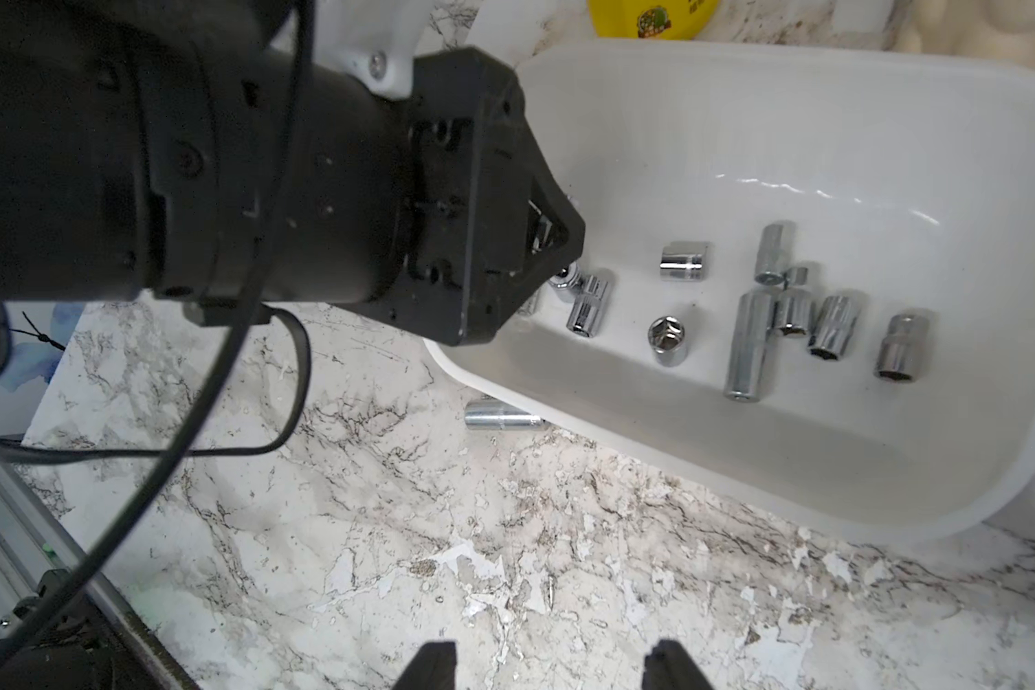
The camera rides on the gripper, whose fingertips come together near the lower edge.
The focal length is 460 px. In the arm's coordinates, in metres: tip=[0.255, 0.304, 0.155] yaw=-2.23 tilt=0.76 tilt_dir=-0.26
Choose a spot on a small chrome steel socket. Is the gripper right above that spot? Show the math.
Small chrome steel socket: at (898, 368)
Going straight down, the gripper lands at: (638, 586)
Gap right in the picture ≈ 0.115 m
Gap up in the picture ≈ 0.090 m
Picture right, in the arm's axes = (cos(yaw), sin(yaw)) = (cos(-2.23), sin(-2.23)) = (-0.612, -0.790)
Picture up, in the arm's axes = (-sin(yaw), cos(yaw)) = (0.790, -0.612)
Move = gap right · picture right + gap up · picture up = 0.115 · (-0.612, -0.790) + 0.090 · (0.790, -0.612) = (0.001, -0.146) m
Target = tip + move = (0.255, 0.304) + (0.001, -0.146) = (0.256, 0.158) m
Length of the move = √(0.001² + (-0.146)²) = 0.146 m
Lined up (within 0.02 m)? 0.146 ≥ 0.02, so no
